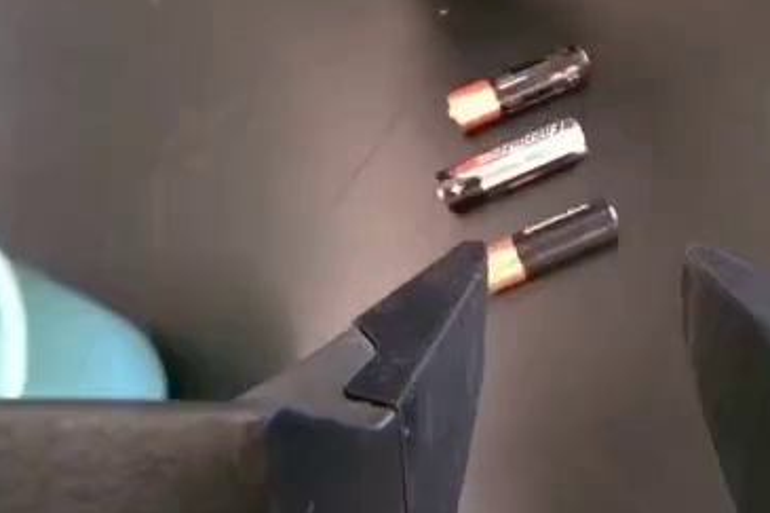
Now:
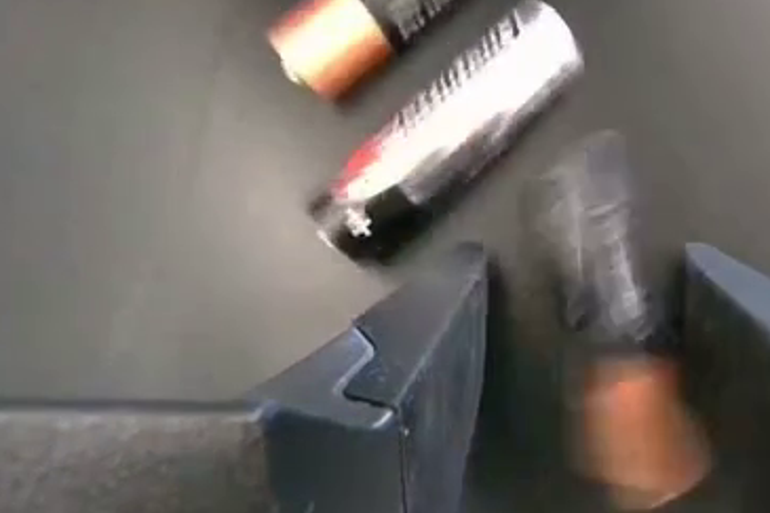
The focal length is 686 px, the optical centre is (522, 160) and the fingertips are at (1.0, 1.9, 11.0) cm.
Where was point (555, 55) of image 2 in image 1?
[573, 147]
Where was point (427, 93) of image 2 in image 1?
[509, 145]
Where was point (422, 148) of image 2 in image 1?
[497, 167]
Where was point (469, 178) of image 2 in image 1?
[511, 187]
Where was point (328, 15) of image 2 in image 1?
[476, 95]
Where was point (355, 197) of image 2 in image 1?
[459, 177]
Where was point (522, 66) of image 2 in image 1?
[554, 147]
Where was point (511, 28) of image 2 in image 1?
[556, 128]
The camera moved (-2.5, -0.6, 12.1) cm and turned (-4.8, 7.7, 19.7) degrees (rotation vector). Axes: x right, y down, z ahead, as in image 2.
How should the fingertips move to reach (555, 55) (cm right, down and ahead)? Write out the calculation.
Match in image 1: (573, 147)
Lens distortion: small
Without the rotation = (573, 147) rotated by (4.8, -7.7, -19.7) degrees = (465, 90)
Disparity in x = 465 - 555 = -90 px
Pixels from centre = 465 - 522 = -57 px
Depth = (focal length * move right - pixels from centre * move ahead) / disparity = (686 * (-2.5) - (-57) * 12.1) / (-90) = (-1715 - (-689.7)) / (-90) = -1025.3 / (-90) = 11.4 cm
Right of the camera = (x - centre x) * depth / focal length = (555 - 522) * 11.4 / 686 = 0.5 cm
Down from the camera = (y - centre y) * depth / focal length = (55 - 160) * 11.4 / 686 = -1.7 cm
Offset = (right, down, depth) - fingertips = (0.5, -1.7, 11.4) - (1.0, 1.9, 11.0) = (-0.5, -3.6, 0.4) cm
Would the fingertips close on that exact spot? no
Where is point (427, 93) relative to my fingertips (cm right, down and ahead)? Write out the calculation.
Match in image 1: (509, 145)
Lens distortion: small
Without the rotation = (509, 145) rotated by (4.8, -7.7, -19.7) degrees = (403, 109)
Disparity in x = 403 - 427 = -24 px
Pixels from centre = 403 - 522 = -119 px
Depth = (focal length * move right - pixels from centre * move ahead) / disparity = (686 * (-2.5) - (-119) * 12.1) / (-24) = (-1715 - (-1439.9)) / (-24) = -275.1 / (-24) = 11.5 cm
Right of the camera = (x - centre x) * depth / focal length = (427 - 522) * 11.5 / 686 = -1.6 cm
Down from the camera = (y - centre y) * depth / focal length = (93 - 160) * 11.5 / 686 = -1.1 cm
Offset = (right, down, depth) - fingertips = (-1.6, -1.1, 11.5) - (1.0, 1.9, 11.0) = (-2.6, -3.0, 0.5) cm
Would the fingertips close on that exact spot? no
